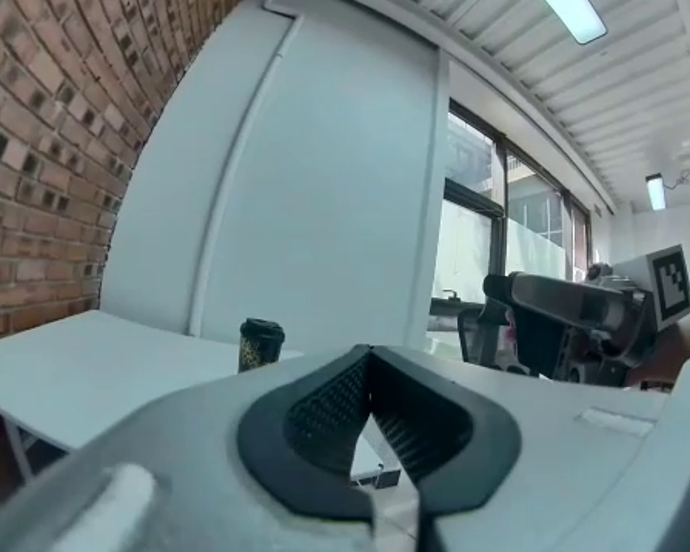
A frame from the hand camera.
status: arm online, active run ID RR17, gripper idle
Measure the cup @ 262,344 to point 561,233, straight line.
roughly 340.3 centimeters
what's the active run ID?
RR17
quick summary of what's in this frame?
A wrist camera view past dark gripper fingers shows white tables with a patterned lidded cup, a brick wall, windows, and a robot arm with a marker tag on the right.
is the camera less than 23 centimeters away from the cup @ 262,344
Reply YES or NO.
NO
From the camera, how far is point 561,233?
I'd say 219.1 centimeters.
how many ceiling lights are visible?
Two lights
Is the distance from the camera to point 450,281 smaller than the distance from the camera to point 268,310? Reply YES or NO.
NO
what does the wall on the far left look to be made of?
It looks like it's made of brick.
